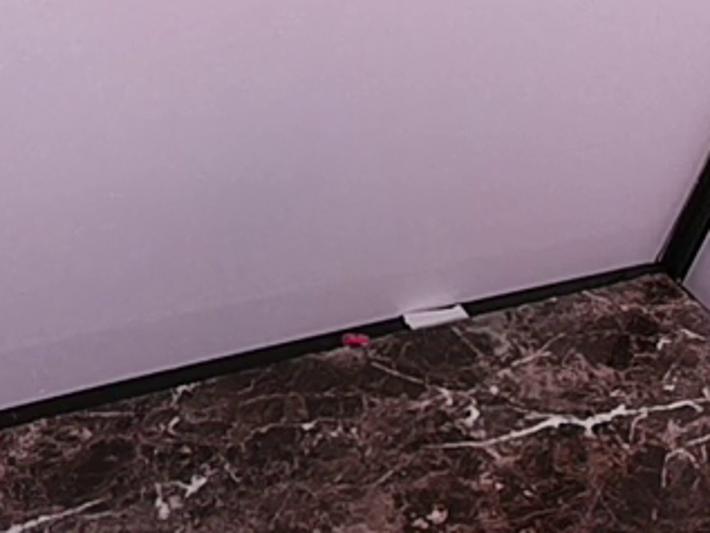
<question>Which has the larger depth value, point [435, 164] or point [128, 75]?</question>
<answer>point [435, 164]</answer>
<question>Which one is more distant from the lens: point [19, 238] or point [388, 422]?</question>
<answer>point [388, 422]</answer>
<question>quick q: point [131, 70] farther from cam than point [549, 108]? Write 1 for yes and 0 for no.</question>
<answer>0</answer>
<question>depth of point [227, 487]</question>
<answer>47 cm</answer>
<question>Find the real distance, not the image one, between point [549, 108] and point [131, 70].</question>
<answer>36 cm</answer>
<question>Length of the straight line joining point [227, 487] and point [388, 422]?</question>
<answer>13 cm</answer>
